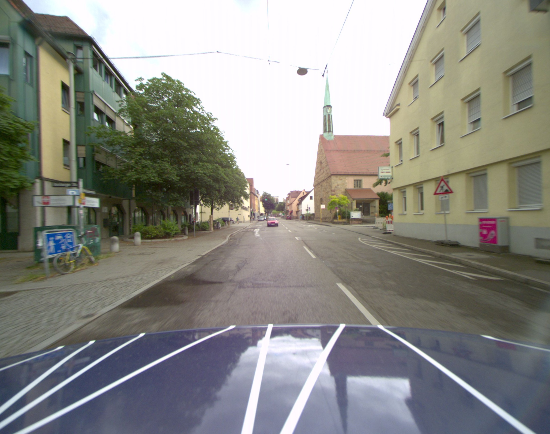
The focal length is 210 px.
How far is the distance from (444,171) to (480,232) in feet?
10.4

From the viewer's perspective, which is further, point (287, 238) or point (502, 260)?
point (287, 238)

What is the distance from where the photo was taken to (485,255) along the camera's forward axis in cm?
770

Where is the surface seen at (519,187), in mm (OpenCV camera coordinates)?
(7960, -956, 7112)

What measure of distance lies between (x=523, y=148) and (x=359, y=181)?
35684 millimetres

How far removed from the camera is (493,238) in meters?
7.42

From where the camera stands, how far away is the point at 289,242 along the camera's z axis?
13268 millimetres

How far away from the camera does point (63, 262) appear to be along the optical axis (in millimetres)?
6222

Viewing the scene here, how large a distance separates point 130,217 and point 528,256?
2400 centimetres

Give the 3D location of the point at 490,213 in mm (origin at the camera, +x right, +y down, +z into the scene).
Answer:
(7690, -136, 7785)

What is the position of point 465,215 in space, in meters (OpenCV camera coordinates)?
(7.72, -0.08, 8.84)

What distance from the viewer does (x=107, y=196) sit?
46.4ft

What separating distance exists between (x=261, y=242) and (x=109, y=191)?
11.1m

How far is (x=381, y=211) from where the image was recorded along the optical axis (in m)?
38.6

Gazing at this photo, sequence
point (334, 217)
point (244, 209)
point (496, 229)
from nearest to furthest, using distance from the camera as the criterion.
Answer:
point (496, 229) < point (334, 217) < point (244, 209)

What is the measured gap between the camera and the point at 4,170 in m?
7.55

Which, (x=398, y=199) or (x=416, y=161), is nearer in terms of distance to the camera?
(x=416, y=161)

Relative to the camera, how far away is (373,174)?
40547mm

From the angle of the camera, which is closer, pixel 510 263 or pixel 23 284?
pixel 23 284

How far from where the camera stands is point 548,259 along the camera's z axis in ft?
20.3

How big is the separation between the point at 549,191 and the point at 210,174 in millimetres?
14752

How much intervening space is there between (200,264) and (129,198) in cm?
1361

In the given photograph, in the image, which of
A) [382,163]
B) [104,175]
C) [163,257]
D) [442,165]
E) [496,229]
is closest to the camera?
[496,229]
